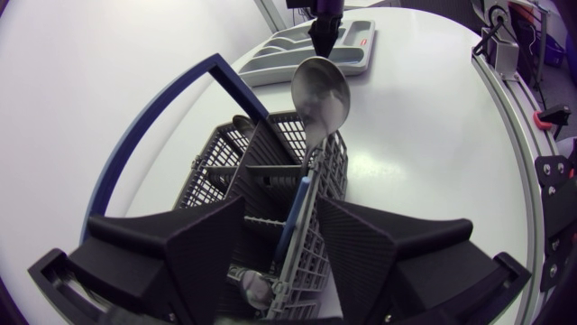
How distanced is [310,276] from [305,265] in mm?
23

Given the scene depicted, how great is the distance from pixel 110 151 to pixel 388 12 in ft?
3.461

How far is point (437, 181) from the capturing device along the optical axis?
0.193 metres

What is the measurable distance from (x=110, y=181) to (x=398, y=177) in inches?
11.12

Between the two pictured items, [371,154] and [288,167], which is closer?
[288,167]

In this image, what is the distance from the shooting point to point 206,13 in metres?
0.766

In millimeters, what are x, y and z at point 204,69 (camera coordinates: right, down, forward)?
(-60, -61, 146)

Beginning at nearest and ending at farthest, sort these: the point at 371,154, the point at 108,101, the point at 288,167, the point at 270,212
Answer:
the point at 288,167, the point at 270,212, the point at 371,154, the point at 108,101

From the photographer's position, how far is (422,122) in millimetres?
252

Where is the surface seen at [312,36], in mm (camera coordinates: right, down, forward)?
(56, -189, 311)

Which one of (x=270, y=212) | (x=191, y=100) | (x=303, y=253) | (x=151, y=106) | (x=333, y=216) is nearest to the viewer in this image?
(x=333, y=216)

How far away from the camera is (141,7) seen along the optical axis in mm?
499

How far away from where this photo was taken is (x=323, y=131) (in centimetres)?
13.7

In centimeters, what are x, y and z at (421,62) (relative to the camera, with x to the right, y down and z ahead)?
(29.6, -17.7, 32.6)

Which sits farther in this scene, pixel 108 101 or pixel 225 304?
pixel 108 101

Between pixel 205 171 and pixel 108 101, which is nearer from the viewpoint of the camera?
pixel 205 171

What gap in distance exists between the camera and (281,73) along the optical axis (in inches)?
18.35

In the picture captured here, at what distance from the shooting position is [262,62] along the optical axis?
1.834ft

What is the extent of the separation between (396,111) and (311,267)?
0.266m

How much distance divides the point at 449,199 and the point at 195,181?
301mm

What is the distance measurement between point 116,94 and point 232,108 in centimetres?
40.0

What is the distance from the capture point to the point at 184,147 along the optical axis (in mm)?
536

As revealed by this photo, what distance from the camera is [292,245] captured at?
122 millimetres
